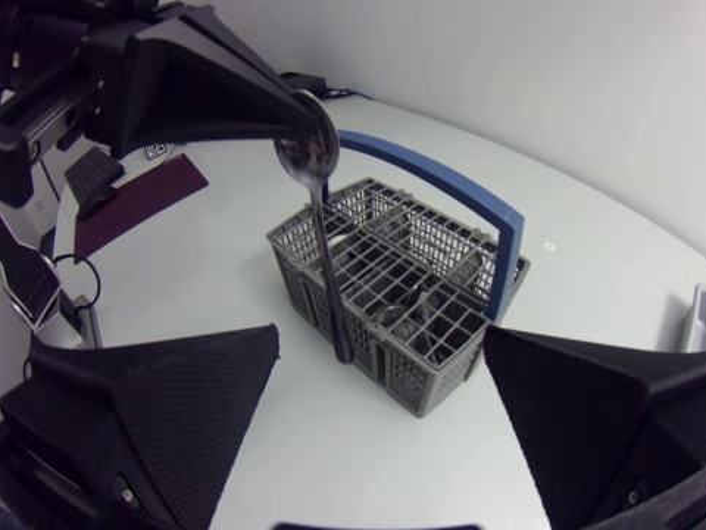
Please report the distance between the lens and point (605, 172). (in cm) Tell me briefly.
Point (605, 172) lies at roughly 53.3 cm from the camera.
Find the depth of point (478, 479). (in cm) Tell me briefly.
From where the picture was taken, point (478, 479) is about 25.0 cm away.
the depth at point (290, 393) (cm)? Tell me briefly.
Point (290, 393) is at a depth of 33.4 cm.
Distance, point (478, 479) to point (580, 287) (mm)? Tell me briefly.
A string stretched from point (478, 479) to point (580, 287) would measure 301 mm.
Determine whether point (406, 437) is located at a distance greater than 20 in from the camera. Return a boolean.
false
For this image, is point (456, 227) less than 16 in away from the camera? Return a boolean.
true
